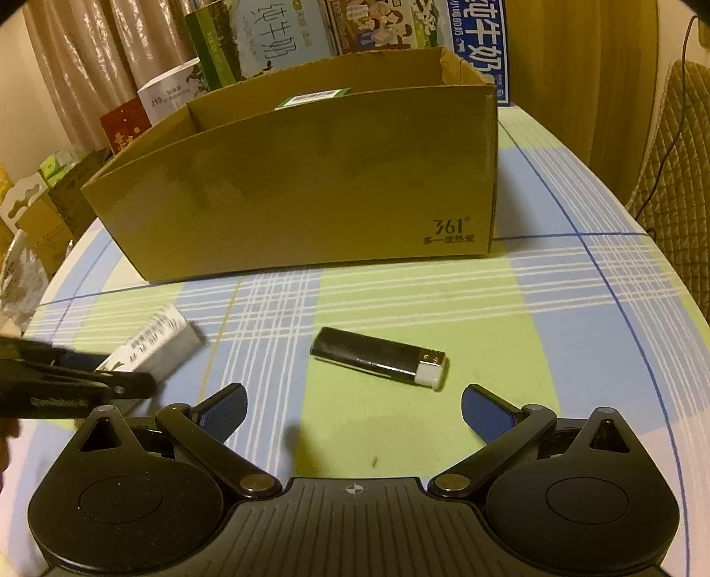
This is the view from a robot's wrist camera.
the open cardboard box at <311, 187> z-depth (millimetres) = 202
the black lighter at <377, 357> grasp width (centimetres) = 2.2
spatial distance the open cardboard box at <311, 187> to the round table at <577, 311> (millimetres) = 195
